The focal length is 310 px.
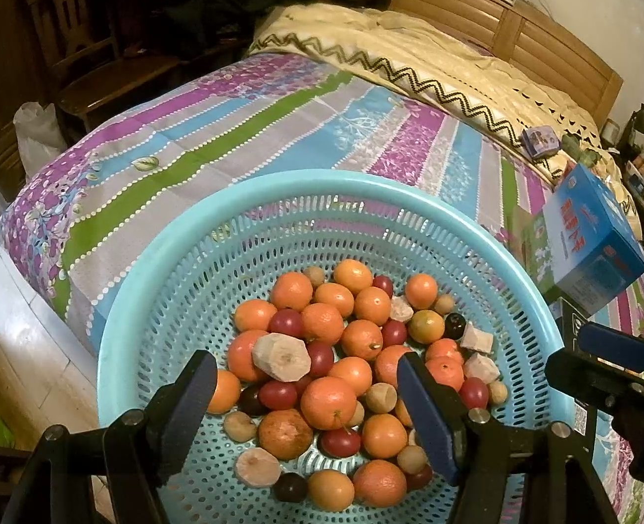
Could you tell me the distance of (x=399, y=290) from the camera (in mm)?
322

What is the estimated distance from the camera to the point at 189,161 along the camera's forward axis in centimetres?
38.6

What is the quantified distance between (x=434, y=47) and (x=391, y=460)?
1252 millimetres

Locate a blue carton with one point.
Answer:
(588, 239)

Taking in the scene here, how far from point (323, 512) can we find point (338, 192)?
27.8cm

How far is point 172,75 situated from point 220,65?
0.24 meters

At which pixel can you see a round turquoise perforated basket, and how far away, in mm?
(153, 294), 170 mm

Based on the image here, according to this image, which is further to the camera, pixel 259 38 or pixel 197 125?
pixel 259 38

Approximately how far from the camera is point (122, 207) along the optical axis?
0.31 metres

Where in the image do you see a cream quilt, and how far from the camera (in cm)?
[435, 61], 79.1 cm

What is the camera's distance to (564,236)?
0.29 m

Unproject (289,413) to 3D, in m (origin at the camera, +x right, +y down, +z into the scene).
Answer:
(-0.023, 0.112, 0.205)

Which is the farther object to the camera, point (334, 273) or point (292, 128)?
point (292, 128)

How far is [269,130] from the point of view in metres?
0.46

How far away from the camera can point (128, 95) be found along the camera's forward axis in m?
0.71

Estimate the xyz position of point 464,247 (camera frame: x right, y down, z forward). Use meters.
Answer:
(0.142, -0.015, 0.281)

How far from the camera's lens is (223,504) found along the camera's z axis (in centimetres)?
14.3

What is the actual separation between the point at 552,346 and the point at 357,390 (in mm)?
181

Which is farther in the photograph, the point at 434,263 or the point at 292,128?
the point at 292,128

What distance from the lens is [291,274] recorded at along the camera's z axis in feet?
0.92
